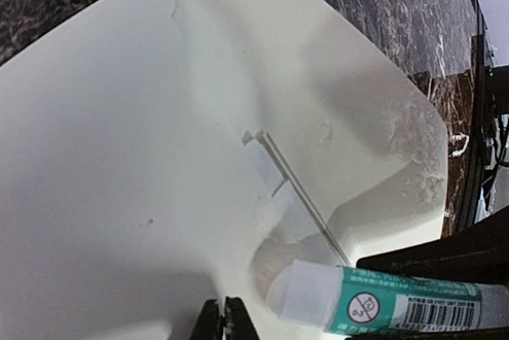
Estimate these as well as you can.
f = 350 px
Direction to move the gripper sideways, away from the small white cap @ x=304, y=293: left.
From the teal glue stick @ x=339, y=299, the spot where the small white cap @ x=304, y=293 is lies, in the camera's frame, 10 millimetres to the left, 1 millimetre up and 4 millimetres forward.
